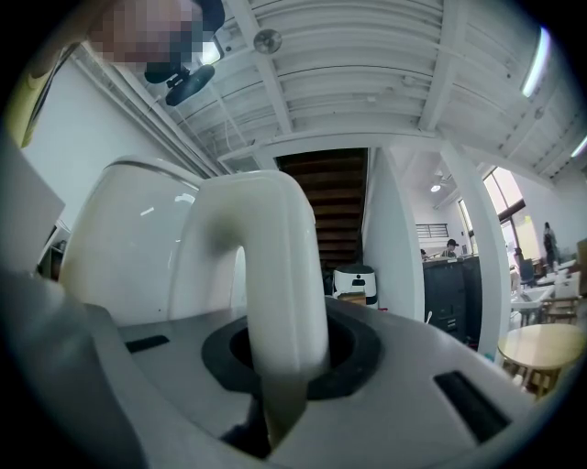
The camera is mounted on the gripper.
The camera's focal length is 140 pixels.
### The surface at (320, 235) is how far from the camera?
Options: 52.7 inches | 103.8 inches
103.8 inches

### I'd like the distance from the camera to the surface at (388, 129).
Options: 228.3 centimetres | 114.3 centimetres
114.3 centimetres

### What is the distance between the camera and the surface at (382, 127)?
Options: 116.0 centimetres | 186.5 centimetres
116.0 centimetres

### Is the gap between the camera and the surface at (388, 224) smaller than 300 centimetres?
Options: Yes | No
Yes

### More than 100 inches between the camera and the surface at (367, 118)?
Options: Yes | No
No

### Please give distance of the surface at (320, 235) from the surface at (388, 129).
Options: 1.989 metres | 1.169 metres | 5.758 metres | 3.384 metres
1.989 metres

